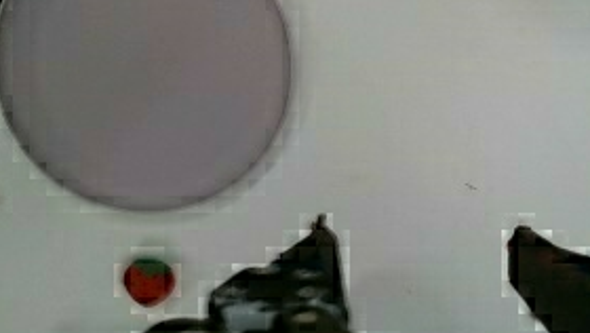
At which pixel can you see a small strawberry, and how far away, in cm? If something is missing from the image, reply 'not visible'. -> [148, 279], 49 centimetres
